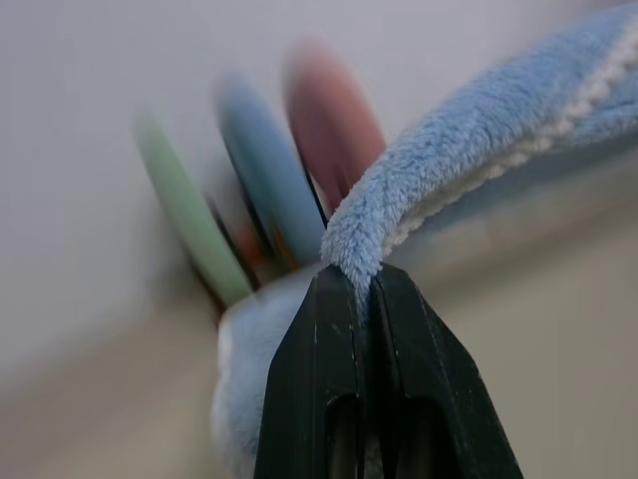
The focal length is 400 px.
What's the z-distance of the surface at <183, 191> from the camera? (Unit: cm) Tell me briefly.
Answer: The distance from the camera to the surface at <183, 191> is 30.0 cm.
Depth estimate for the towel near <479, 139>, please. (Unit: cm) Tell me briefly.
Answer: The towel near <479, 139> has a depth from the camera of 9.1 cm.
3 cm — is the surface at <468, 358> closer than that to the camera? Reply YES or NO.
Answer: NO
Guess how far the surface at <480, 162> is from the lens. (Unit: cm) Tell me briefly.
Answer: Looking through the camera, the surface at <480, 162> is about 9.2 cm away.
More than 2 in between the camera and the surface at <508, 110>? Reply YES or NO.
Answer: YES
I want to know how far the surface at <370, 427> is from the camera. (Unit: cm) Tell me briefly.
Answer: The range from the camera to the surface at <370, 427> is 7.1 cm.
